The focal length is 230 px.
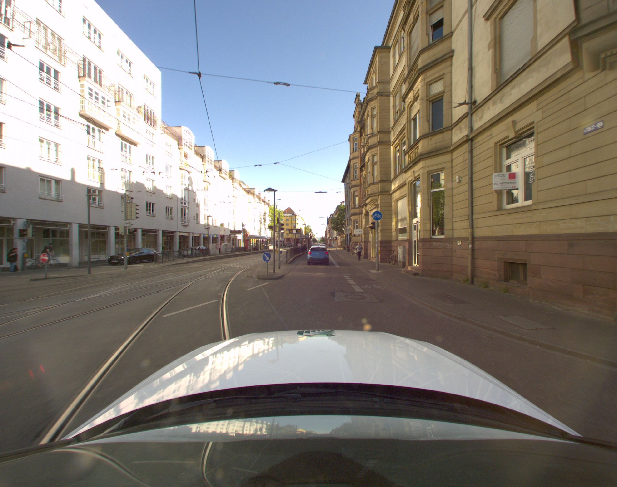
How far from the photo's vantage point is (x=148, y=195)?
88.0 feet

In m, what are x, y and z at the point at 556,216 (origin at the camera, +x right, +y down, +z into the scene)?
(5.95, -0.62, 5.64)

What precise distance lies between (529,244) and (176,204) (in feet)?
119

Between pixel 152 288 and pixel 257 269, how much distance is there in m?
5.32

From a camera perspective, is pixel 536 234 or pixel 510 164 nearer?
pixel 536 234

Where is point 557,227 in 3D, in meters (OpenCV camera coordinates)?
(5.88, -0.35, 5.55)

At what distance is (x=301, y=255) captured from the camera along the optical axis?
90.5ft

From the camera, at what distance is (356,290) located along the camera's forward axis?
23.2 ft

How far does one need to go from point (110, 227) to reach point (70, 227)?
350 cm

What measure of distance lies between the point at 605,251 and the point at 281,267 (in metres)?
12.5

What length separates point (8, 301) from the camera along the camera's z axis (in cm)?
558

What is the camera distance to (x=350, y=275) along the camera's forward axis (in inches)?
427

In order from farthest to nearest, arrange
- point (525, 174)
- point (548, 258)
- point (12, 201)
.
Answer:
point (12, 201) > point (525, 174) > point (548, 258)

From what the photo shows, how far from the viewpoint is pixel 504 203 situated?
283 inches

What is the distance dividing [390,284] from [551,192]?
4909 mm

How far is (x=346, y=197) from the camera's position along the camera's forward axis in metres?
47.6

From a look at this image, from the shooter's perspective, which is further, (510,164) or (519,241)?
(510,164)

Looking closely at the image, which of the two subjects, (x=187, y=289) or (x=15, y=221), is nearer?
(x=187, y=289)

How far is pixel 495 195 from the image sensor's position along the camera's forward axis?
755 centimetres

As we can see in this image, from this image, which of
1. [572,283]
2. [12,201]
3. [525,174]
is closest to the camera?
[572,283]

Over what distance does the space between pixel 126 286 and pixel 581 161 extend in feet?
42.1

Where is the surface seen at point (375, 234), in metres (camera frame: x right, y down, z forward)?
(5.59, -0.67, 20.66)

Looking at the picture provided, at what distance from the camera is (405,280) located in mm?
8630
